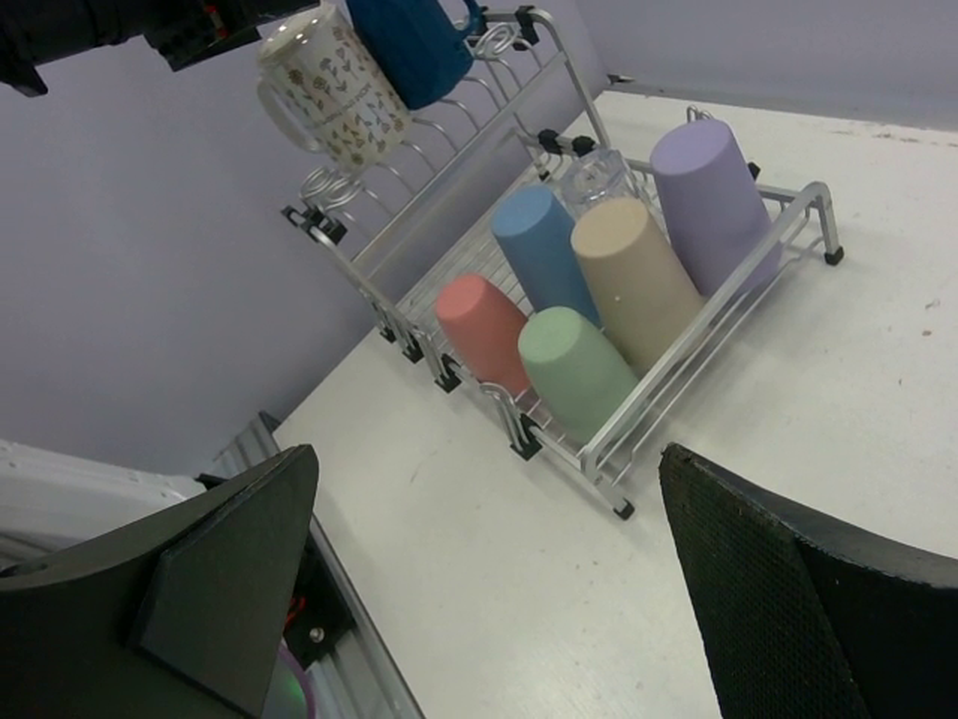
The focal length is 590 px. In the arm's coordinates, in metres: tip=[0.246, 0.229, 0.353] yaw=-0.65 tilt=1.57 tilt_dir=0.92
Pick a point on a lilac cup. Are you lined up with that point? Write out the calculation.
Lilac cup: at (713, 208)
Going straight down, the gripper lands at: (752, 692)
Offset right in the picture ≈ 0.078 m, ignoring height (the point only appears left of the landing spot because of the viewpoint)
Offset up in the picture ≈ 0.291 m
Picture right, in the arm's axes = (cos(yaw), sin(yaw)) = (cos(-0.65), sin(-0.65)) = (0.796, -0.605)
Picture up, in the arm's axes = (-sin(yaw), cos(yaw)) = (0.605, 0.796)
Move = offset right · picture right + offset up · picture up = 0.078 · (0.796, -0.605) + 0.291 · (0.605, 0.796) = (0.238, 0.184) m
Goal = tip + move = (0.246, 0.229) + (0.238, 0.184) = (0.484, 0.413) m
Distance to move = √(0.238² + 0.184²) = 0.301 m
Lined up (within 0.02 m)? 0.301 ≥ 0.02, so no
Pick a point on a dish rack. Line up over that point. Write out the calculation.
Dish rack: at (331, 217)
Going straight down, the gripper lands at: (752, 692)
Offset right in the picture ≈ -0.222 m
Offset up in the picture ≈ 0.364 m
Picture right, in the arm's axes = (cos(yaw), sin(yaw)) = (cos(-0.65), sin(-0.65)) = (0.796, -0.605)
Picture up, in the arm's axes = (-sin(yaw), cos(yaw)) = (0.605, 0.796)
Move = offset right · picture right + offset up · picture up = -0.222 · (0.796, -0.605) + 0.364 · (0.605, 0.796) = (0.044, 0.424) m
Goal = tip + move = (0.246, 0.229) + (0.044, 0.424) = (0.290, 0.653) m
Distance to move = √(0.044² + 0.424²) = 0.426 m
Already lined up (within 0.02 m)? 0.426 ≥ 0.02, so no
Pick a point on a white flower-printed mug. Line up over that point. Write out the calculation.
White flower-printed mug: at (324, 90)
Going straight down, the gripper lands at: (752, 692)
Offset right in the picture ≈ -0.169 m
Offset up in the picture ≈ 0.406 m
Picture right, in the arm's axes = (cos(yaw), sin(yaw)) = (cos(-0.65), sin(-0.65)) = (0.796, -0.605)
Picture up, in the arm's axes = (-sin(yaw), cos(yaw)) = (0.605, 0.796)
Move = offset right · picture right + offset up · picture up = -0.169 · (0.796, -0.605) + 0.406 · (0.605, 0.796) = (0.111, 0.425) m
Goal = tip + move = (0.246, 0.229) + (0.111, 0.425) = (0.357, 0.654) m
Distance to move = √(0.111² + 0.425²) = 0.439 m
Already lined up (within 0.02 m)? 0.439 ≥ 0.02, so no
